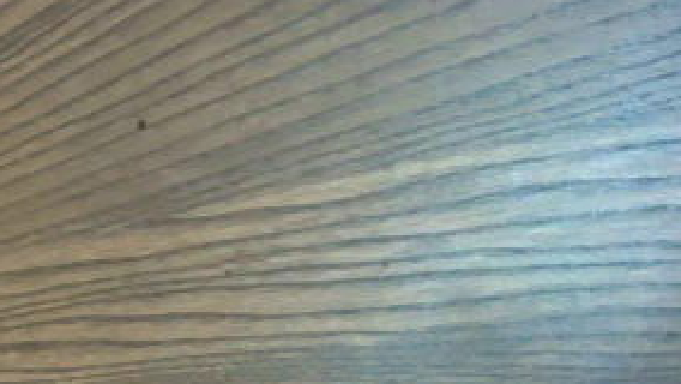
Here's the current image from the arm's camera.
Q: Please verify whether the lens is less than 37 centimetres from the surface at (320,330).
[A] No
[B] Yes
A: B
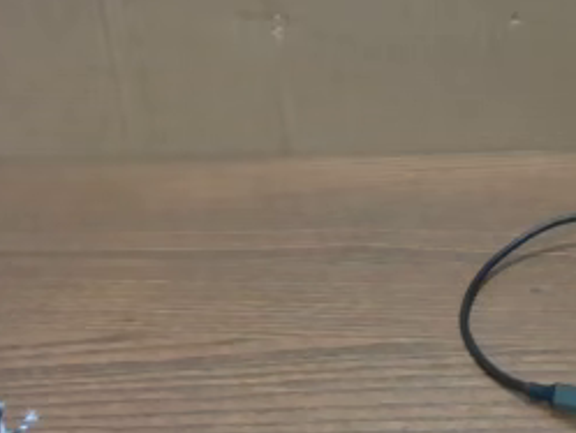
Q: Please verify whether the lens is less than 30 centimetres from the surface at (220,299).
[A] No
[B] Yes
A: A
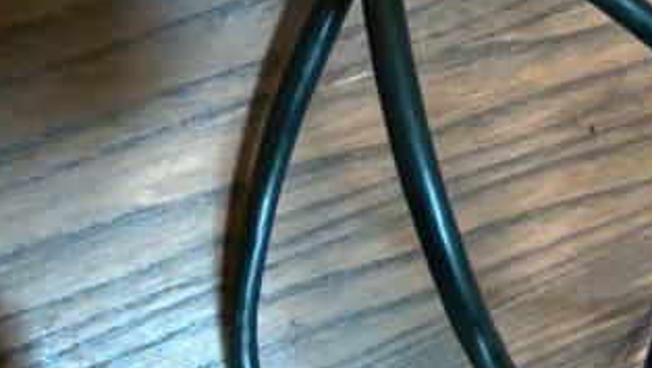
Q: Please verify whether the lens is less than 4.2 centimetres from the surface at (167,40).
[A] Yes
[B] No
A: B
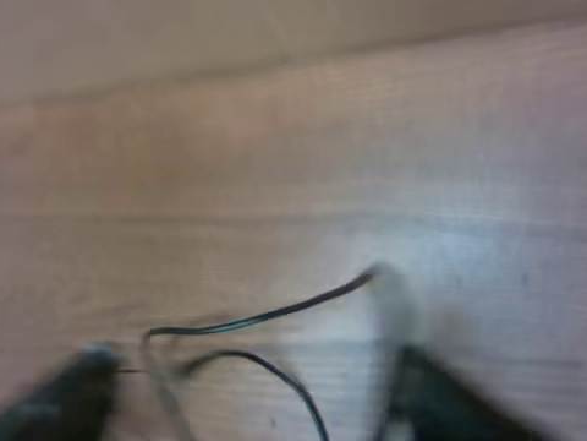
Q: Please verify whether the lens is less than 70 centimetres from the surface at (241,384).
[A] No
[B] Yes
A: B
